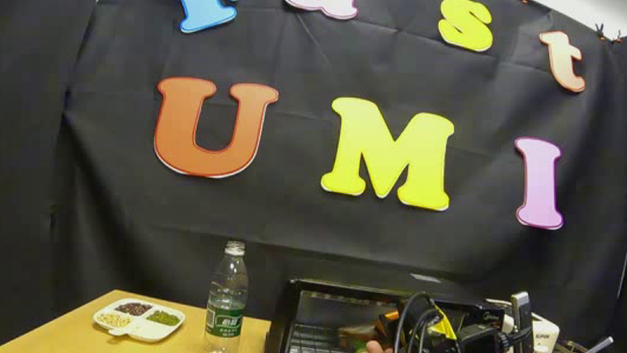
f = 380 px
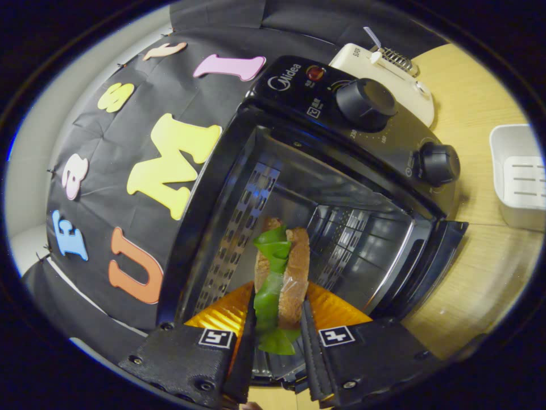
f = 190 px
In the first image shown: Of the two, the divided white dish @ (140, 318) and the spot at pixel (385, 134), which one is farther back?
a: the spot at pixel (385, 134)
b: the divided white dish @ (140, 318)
a: the spot at pixel (385, 134)
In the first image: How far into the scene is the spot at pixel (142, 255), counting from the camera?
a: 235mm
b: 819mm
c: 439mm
b: 819mm
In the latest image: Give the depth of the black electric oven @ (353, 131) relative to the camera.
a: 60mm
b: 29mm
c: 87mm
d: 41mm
c: 87mm
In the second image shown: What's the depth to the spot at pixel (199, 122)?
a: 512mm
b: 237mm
a: 512mm
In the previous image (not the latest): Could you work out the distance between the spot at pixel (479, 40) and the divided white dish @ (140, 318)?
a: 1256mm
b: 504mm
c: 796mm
a: 1256mm
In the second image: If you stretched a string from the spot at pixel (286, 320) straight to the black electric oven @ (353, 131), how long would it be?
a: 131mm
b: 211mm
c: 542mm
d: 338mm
a: 131mm
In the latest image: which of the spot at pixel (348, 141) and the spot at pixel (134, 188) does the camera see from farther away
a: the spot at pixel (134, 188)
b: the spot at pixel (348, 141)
a: the spot at pixel (134, 188)
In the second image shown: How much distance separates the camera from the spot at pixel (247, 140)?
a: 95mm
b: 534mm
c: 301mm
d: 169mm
a: 95mm
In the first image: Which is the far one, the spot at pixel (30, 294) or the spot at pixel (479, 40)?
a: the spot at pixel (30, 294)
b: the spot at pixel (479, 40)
b: the spot at pixel (479, 40)
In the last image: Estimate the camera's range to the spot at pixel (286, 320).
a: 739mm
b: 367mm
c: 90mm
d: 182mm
c: 90mm
